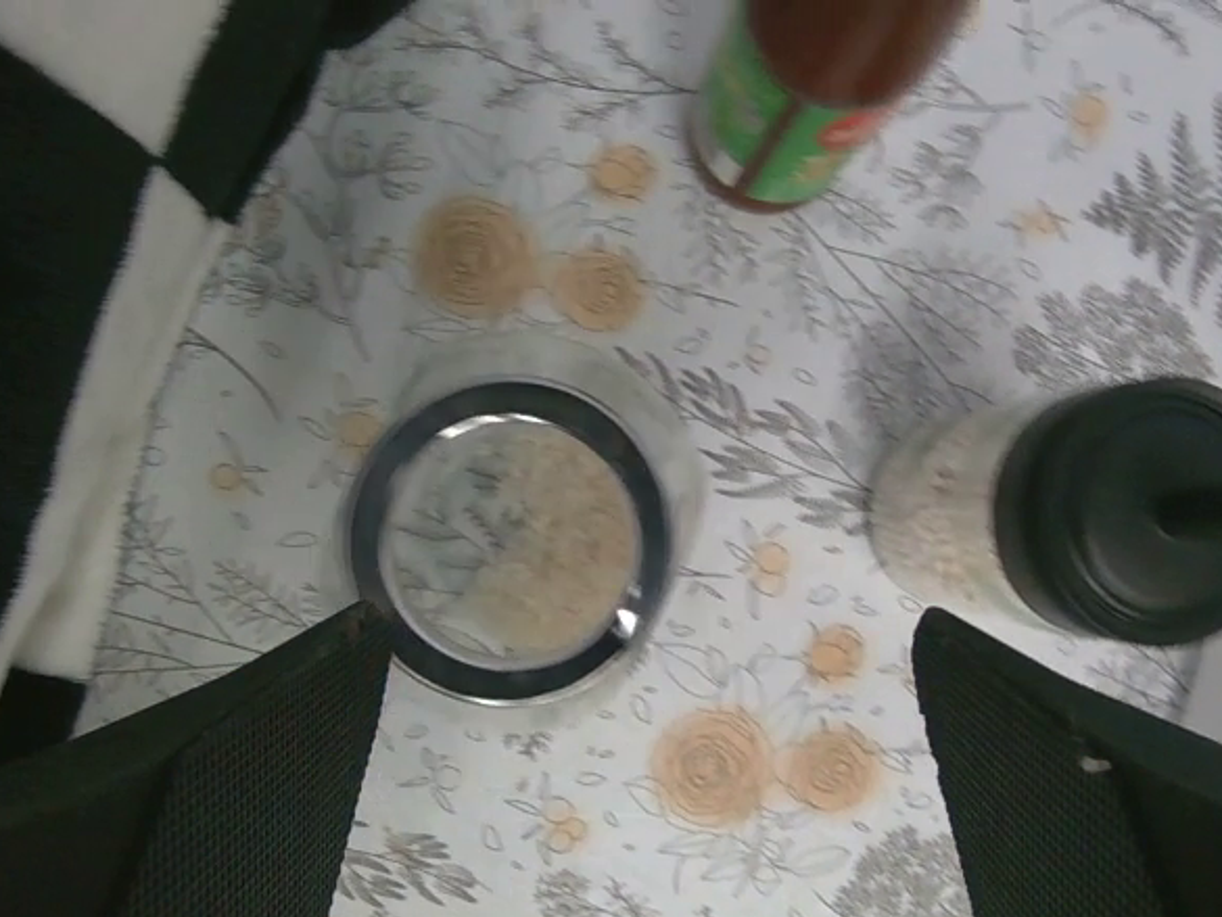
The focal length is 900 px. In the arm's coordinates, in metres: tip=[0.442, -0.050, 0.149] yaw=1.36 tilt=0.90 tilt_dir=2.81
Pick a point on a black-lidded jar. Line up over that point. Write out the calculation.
Black-lidded jar: pixel (1022, 533)
Where the gripper would land: (629, 605)
Offset right in the picture ~ 0.089 m
Offset up in the picture ~ 0.014 m
Picture right, in the arm's axes = (cos(yaw), sin(yaw)) = (cos(1.36), sin(1.36)) = (0.209, 0.978)
Picture up, in the arm's axes = (-sin(yaw), cos(yaw)) = (-0.978, 0.209)
Move = offset right * picture right + offset up * picture up = 0.089 * (0.209, 0.978) + 0.014 * (-0.978, 0.209) = (0.005, 0.090) m
New position = tip + move = (0.442, -0.050) + (0.005, 0.090) = (0.447, 0.040) m
Length of the move = sqrt(0.005**2 + 0.090**2) = 0.090 m
Lined up before moving (within 0.02 m)? 0.090 >= 0.02, so no
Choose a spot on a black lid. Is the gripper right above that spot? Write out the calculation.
Black lid: pixel (1152, 439)
Where the gripper would land: (629, 605)
Offset right in the picture ~ 0.114 m
Offset up in the picture ~ 0.035 m
Picture right, in the arm's axes = (cos(yaw), sin(yaw)) = (cos(1.36), sin(1.36)) = (0.209, 0.978)
Picture up, in the arm's axes = (-sin(yaw), cos(yaw)) = (-0.978, 0.209)
Move = offset right * picture right + offset up * picture up = 0.114 * (0.209, 0.978) + 0.035 * (-0.978, 0.209) = (-0.010, 0.119) m
New position = tip + move = (0.442, -0.050) + (-0.010, 0.119) = (0.432, 0.069) m
Length of the move = sqrt((-0.010)**2 + 0.119**2) = 0.119 m
Lined up (within 0.02 m)? 0.119 >= 0.02, so no
